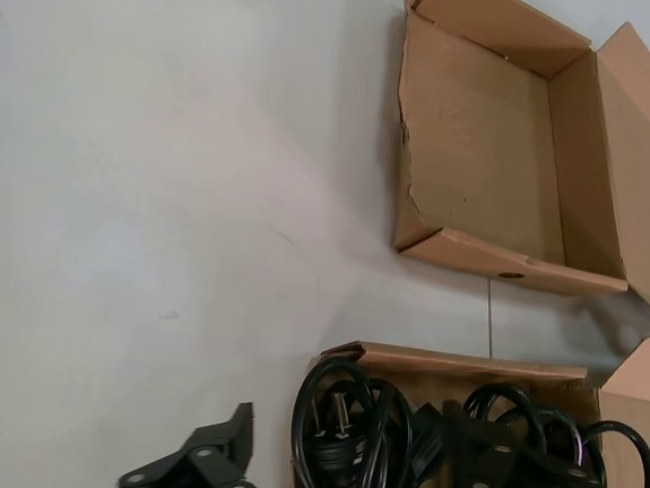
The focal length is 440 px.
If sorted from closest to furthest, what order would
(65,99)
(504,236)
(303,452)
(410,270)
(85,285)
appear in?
1. (303,452)
2. (85,285)
3. (65,99)
4. (410,270)
5. (504,236)

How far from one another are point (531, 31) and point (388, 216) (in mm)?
234

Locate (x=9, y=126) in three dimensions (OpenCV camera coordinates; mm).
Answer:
(-180, -67, 255)

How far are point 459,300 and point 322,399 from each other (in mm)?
138

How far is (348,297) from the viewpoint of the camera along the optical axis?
0.980 feet

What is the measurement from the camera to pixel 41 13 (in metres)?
0.28

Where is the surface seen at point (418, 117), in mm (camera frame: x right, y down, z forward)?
(78, -105, 365)

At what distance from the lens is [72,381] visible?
22.9 cm

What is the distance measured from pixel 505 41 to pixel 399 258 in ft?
0.81

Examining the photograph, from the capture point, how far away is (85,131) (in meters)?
0.27

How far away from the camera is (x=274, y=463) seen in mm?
251

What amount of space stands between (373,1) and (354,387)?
0.33m

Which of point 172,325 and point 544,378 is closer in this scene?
point 172,325

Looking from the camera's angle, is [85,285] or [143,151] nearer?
[85,285]

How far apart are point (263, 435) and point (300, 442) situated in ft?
0.14

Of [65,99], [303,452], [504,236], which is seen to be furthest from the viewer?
[504,236]

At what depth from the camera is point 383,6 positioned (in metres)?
0.39

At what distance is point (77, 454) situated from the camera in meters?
0.22

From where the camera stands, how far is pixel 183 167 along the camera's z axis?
285 mm

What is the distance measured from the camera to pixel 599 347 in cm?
36.3

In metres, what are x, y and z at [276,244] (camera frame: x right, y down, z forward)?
(-0.032, 0.000, 0.292)

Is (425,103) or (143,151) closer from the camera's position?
(143,151)

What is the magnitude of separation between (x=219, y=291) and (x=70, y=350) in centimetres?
8.3
